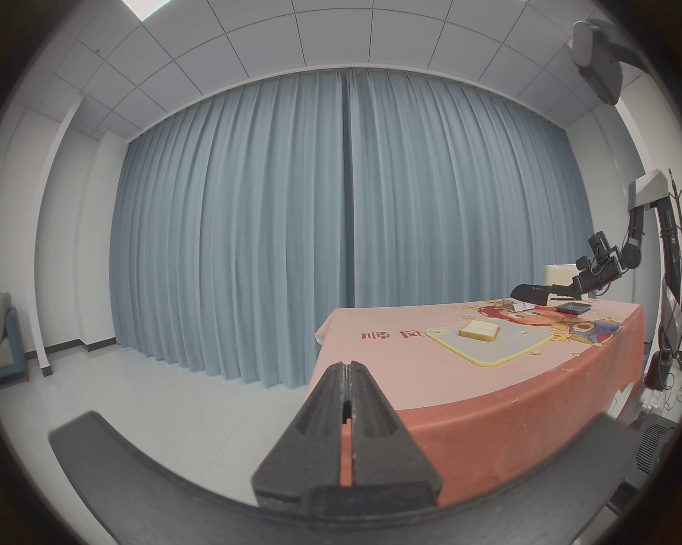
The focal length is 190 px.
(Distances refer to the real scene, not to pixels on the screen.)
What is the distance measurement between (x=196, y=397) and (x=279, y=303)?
0.993 meters

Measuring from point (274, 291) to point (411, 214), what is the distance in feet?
3.659

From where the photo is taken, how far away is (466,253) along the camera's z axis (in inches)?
45.72

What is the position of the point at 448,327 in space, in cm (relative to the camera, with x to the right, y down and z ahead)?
(26.9, 14.0, 40.9)

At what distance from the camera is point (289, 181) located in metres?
1.217

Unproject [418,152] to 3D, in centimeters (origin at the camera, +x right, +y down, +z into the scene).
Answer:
(60.1, -92.5, 120.1)

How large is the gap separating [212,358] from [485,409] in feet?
5.901

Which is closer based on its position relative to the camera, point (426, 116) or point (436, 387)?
point (436, 387)

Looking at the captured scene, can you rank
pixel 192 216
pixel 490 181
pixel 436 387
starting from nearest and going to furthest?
pixel 436 387 → pixel 490 181 → pixel 192 216

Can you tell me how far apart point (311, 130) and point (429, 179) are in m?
0.979

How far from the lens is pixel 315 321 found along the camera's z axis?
1.215 metres

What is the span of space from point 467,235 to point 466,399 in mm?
1349

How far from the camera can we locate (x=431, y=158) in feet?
3.844

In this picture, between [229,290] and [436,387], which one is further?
[229,290]

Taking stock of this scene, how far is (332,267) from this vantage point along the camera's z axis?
1.199 m

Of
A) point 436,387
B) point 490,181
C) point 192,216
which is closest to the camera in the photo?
point 436,387

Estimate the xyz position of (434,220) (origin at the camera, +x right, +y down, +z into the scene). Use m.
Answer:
(0.663, -0.362, 1.193)

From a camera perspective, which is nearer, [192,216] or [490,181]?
[490,181]

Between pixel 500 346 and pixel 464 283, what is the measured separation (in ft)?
3.551

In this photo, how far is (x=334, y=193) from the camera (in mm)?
1199

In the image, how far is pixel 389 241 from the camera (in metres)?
1.194

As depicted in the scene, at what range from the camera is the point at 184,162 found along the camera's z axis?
1249 millimetres

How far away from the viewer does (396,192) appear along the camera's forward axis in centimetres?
122.3
